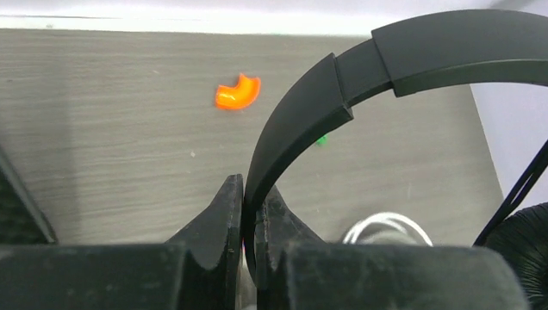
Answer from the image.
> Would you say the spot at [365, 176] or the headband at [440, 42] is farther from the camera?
The spot at [365, 176]
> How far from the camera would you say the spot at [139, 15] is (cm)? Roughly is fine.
59 centimeters
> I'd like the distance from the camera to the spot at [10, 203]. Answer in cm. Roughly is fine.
39 centimeters
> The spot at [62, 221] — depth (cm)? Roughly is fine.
49 centimeters
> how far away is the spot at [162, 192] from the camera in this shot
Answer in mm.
547 millimeters
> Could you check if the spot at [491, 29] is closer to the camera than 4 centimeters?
No
